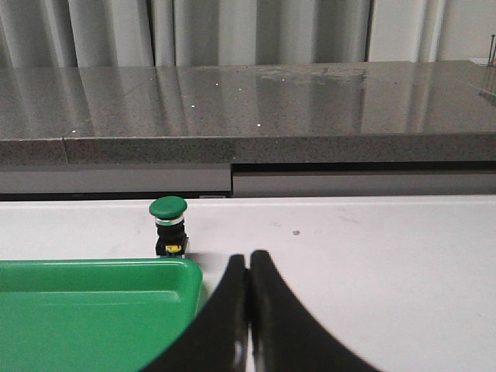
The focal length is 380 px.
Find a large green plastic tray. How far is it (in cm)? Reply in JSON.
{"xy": [85, 314], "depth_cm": 36.2}
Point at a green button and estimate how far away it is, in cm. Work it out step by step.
Pixel: (167, 207)
Opposite edges: (149, 207), (186, 207)
Size in pixels = 186 - 149 = 37 px
True size ~ 3.8 cm
Distance from the camera = focal length * true size / size in pixels = 380 * 3.8 / 37 = 39.0 cm
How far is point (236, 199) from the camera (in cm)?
56.1
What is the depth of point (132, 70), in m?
1.039
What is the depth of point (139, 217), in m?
0.523
